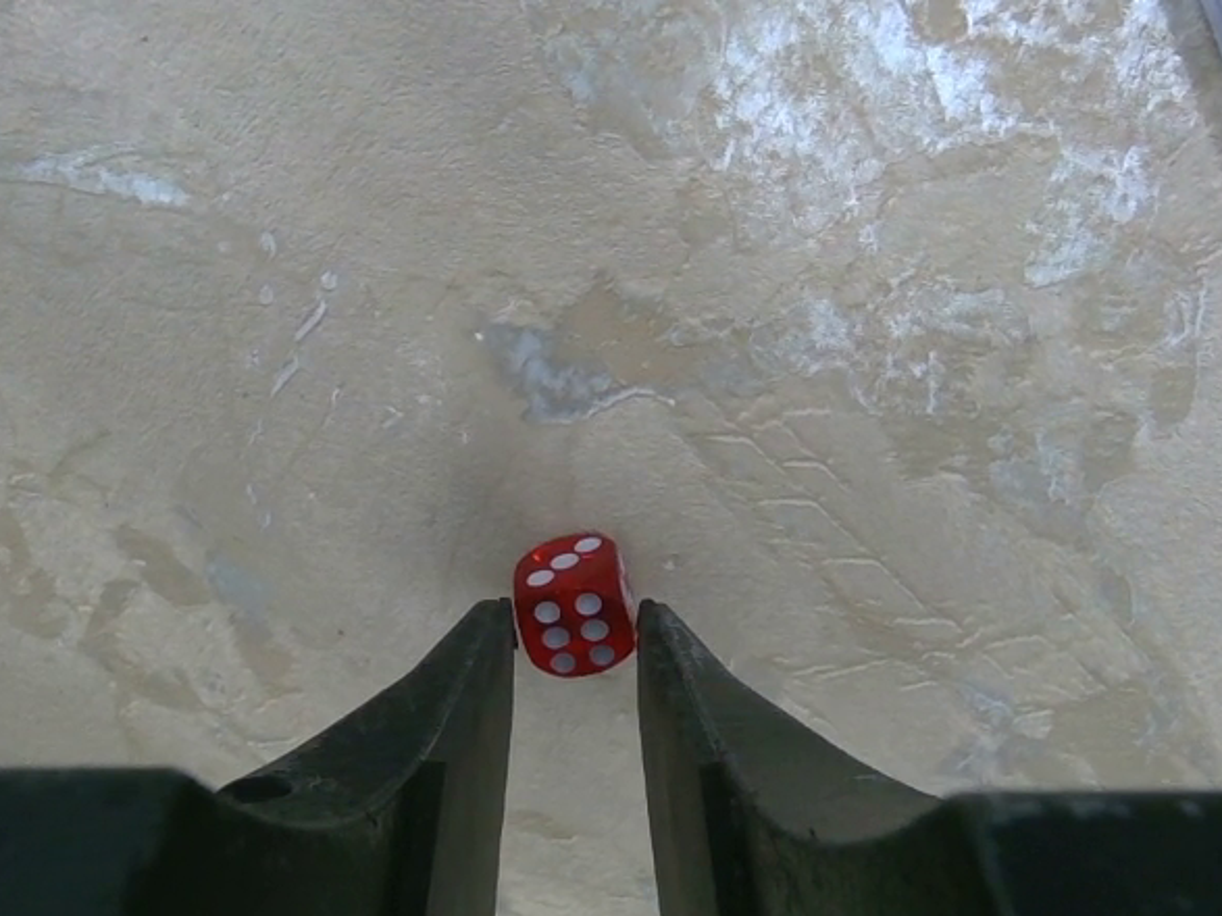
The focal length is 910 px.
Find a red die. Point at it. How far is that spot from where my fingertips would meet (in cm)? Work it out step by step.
Where the fingertips would meet: pixel (569, 672), depth ≈ 14.8 cm
Red die: pixel (573, 594), depth ≈ 14.7 cm
Ahead = object depth - fingertip depth = 14.7 - 14.8 = -0.1 cm
Right of the fingertips ≈ 0.1 cm
Down from the fingertips ≈ -1.3 cm
Distance = √(ahead² + right² + down²) = √((-0.1)² + 0.1² + (-1.3)²) = 1.3 cm
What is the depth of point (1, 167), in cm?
13.0
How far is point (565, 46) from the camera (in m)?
0.122
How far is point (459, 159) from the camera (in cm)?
12.9
